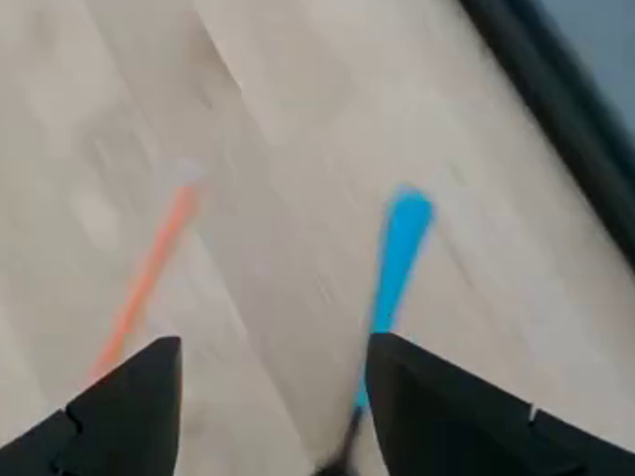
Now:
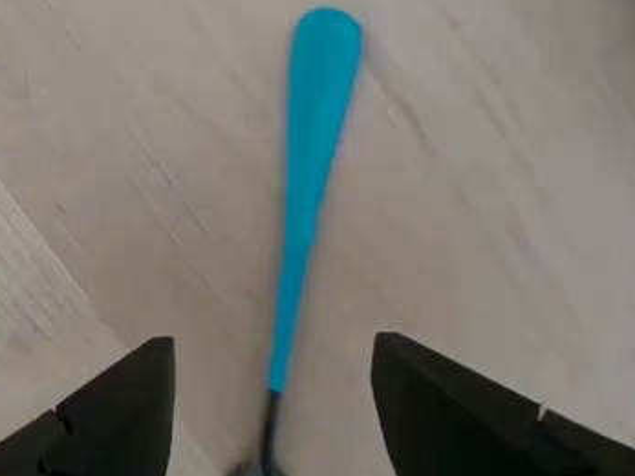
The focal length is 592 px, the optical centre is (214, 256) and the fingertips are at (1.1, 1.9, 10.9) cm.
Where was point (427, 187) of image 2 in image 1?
[465, 304]
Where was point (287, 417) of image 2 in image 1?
[364, 429]
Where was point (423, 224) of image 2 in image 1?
[462, 325]
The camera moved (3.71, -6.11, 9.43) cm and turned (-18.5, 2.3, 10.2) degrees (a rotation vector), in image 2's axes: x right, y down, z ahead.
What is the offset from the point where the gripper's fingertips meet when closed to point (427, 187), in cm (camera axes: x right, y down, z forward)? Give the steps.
In image 1: (465, 304)
Lens distortion: small
With the camera's turn undone = (465, 304) rotated by (18.5, -2.3, -10.2) degrees = (434, 67)
Parallax in y = 67 - 187 = -120 px
Pixels from centre = 67 - 256 = -189 px
Depth = (focal length * move down - pixels from centre * move ahead) / parallax = (592 * (-6.11) - (-189) * 9.43) / (-120) = (-3617.12 - (-1782.27)) / (-120) = -1834.85 / (-120) = 15.3 cm
Right of the camera = (x - centre x) * depth / focal length = (427 - 214) * 15.3 / 592 = 5.5 cm
Down from the camera = (y - centre y) * depth / focal length = (187 - 256) * 15.3 / 592 = -1.8 cm
From the fingertips = (right, down, depth) - fingertips = (5.5, -1.8, 15.3) - (1.1, 1.9, 10.9) = (4.4, -3.7, 4.4) cm
Between the fingers? no
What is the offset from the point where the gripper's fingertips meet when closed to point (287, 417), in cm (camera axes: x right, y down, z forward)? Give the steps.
In image 1: (364, 429)
Lens distortion: small
With the camera's turn undone = (364, 429) rotated by (18.5, -2.3, -10.2) degrees = (345, 208)
Parallax in y = 208 - 417 = -209 px
Pixels from centre = 208 - 256 = -48 px
Depth = (focal length * move down - pixels from centre * move ahead) / parallax = (592 * (-6.11) - (-48) * 9.43) / (-209) = (-3617.12 - (-452.64)) / (-209) = -3164.48 / (-209) = 15.1 cm
Right of the camera = (x - centre x) * depth / focal length = (287 - 214) * 15.1 / 592 = 1.9 cm
Down from the camera = (y - centre y) * depth / focal length = (417 - 256) * 15.1 / 592 = 4.1 cm
From the fingertips = (right, down, depth) - fingertips = (1.9, 4.1, 15.1) - (1.1, 1.9, 10.9) = (0.8, 2.2, 4.2) cm
Between the fingers? no
